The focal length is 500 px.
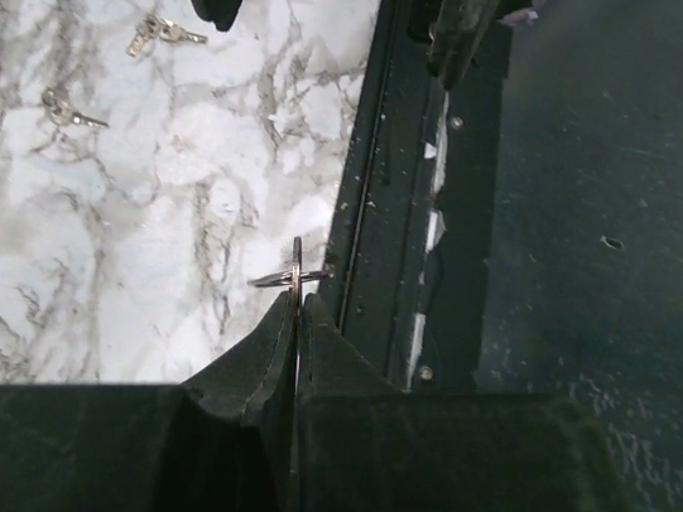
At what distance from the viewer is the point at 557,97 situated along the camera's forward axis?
526 mm

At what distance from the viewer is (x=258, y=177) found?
41.8 cm

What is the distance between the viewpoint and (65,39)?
15.71 inches

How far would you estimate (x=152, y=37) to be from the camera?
0.42 meters

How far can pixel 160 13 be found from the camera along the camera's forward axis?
0.43 m

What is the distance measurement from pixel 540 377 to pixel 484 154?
21.4 cm

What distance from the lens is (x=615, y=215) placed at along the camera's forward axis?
511mm

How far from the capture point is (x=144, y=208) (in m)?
0.39

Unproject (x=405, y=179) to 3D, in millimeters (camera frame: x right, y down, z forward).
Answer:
(59, -70, 457)

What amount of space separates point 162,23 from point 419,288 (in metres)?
0.33

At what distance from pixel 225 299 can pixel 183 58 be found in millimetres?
216

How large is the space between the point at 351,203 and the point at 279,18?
0.632 ft

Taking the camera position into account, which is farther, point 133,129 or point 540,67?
point 540,67

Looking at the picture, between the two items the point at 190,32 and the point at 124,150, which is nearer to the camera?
the point at 124,150

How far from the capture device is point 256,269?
15.78 inches

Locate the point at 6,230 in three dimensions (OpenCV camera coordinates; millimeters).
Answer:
(-249, -19, 356)

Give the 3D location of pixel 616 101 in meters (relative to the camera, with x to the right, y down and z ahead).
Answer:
(0.303, -0.171, 0.548)

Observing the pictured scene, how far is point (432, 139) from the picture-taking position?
474 millimetres

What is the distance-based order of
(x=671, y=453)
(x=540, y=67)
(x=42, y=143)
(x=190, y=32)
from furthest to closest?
(x=540, y=67) > (x=671, y=453) > (x=190, y=32) > (x=42, y=143)

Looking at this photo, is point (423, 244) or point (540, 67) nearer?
point (423, 244)

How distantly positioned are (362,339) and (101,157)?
0.26m

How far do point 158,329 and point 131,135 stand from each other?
161 millimetres

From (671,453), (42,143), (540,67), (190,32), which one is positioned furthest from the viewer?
(540,67)
